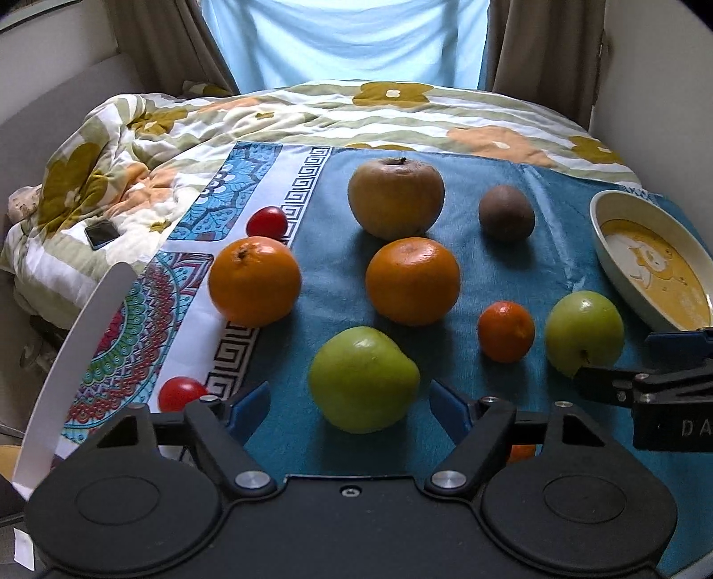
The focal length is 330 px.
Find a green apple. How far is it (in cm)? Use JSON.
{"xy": [363, 385], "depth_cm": 14.2}
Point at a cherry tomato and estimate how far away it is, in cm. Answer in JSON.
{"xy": [181, 394], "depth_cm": 16.0}
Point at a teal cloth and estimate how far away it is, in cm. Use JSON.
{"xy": [472, 364], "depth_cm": 18.8}
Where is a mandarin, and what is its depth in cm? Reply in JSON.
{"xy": [506, 331], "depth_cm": 17.0}
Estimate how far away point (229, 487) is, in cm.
5.9
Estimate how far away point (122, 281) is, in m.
0.217
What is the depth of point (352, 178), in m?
0.230
